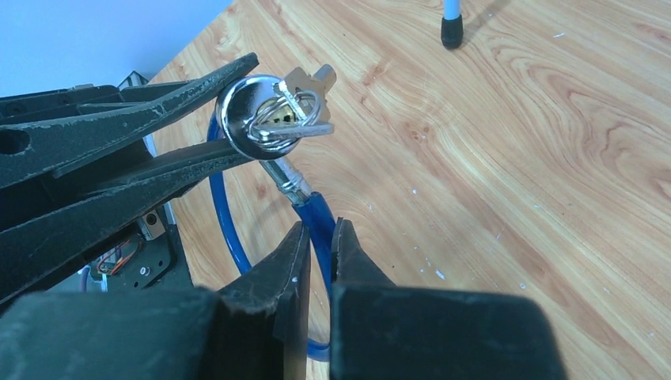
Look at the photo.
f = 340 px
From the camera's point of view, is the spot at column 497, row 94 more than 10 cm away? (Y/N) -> Y
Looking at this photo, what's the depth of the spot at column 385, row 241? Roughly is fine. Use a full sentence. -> From the look of it, the spot at column 385, row 241 is 28 cm from the camera.
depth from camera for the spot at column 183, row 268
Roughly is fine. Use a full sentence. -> Measured from the camera, the spot at column 183, row 268 is 37 cm away.
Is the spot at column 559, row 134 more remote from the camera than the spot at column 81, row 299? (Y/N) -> Y
